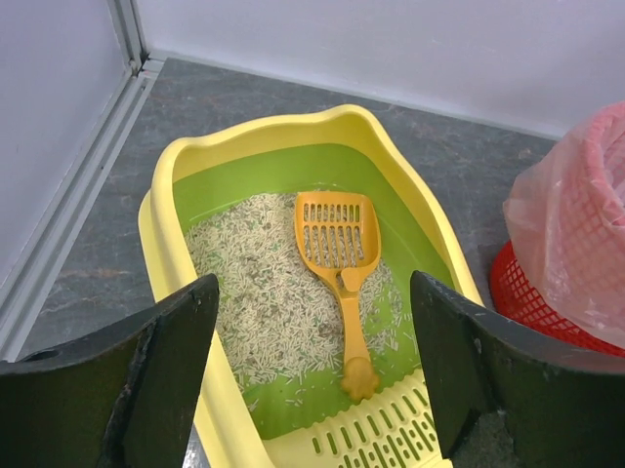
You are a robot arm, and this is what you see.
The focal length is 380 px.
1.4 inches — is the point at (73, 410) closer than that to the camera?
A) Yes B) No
B
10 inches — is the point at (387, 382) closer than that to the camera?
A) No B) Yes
A
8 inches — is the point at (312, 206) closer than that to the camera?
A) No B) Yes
A
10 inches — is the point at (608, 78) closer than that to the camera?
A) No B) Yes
A
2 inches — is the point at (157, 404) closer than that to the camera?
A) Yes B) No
B
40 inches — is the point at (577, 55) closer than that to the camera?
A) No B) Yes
B
